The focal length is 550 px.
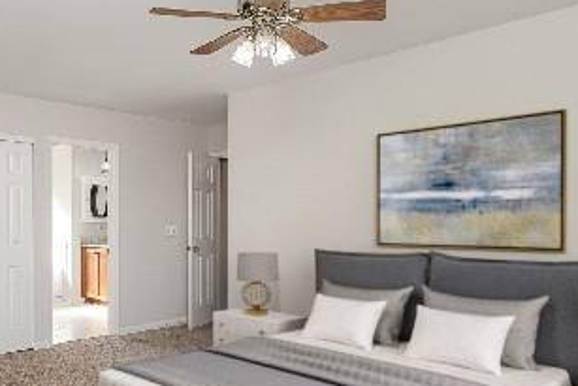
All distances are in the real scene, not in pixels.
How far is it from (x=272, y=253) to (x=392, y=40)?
1.90 m

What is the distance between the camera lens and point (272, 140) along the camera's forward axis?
5.11 m

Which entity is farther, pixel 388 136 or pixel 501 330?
pixel 388 136

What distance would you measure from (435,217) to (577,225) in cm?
84

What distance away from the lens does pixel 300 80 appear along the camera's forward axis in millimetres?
4985

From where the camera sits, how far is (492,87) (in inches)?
157

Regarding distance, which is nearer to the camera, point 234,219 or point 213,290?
point 234,219

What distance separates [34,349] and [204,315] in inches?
82.6

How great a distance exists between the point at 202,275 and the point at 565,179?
415cm

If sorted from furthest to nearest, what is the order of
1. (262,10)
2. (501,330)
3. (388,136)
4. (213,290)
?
1. (213,290)
2. (388,136)
3. (501,330)
4. (262,10)

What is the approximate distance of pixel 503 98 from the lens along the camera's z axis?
12.9 ft

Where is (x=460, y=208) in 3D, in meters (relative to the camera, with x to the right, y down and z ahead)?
(1.14, 0.12, 4.03)

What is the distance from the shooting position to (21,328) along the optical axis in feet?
16.6

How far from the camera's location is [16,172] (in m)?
5.10

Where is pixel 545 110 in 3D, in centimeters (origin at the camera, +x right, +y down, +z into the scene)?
(154, -48, 377)

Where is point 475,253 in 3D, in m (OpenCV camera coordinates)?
(1.23, 0.43, 3.97)

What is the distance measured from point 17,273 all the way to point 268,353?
10.5 feet

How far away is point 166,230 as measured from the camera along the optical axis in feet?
21.2

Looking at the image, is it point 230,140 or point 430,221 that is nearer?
point 430,221

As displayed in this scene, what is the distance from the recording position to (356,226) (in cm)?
453

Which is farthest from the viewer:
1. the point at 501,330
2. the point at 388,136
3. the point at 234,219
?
the point at 234,219

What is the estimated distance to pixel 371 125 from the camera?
4520mm

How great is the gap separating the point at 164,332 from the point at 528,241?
12.8ft
